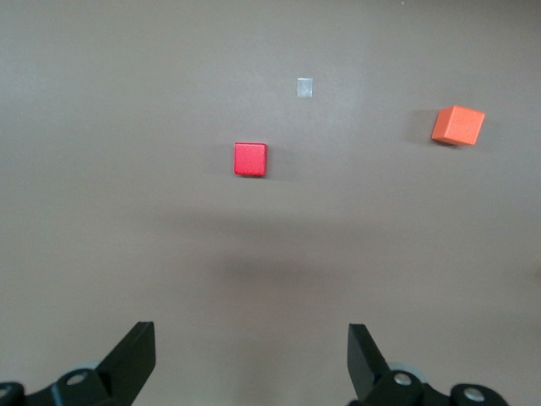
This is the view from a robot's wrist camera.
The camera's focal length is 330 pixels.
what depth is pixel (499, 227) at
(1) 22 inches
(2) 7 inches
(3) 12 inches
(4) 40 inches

1

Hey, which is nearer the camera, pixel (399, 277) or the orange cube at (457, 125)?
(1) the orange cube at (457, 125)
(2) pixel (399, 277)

1

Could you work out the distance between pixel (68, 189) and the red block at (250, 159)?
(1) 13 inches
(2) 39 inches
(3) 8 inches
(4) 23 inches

1

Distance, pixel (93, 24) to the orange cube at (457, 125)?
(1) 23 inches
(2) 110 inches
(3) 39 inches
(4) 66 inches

1

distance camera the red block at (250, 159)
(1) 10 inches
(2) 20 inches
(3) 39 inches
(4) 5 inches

2

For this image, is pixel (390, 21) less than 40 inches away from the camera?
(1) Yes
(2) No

1

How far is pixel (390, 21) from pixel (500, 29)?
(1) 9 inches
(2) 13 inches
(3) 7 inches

3

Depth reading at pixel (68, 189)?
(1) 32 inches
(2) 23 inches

2

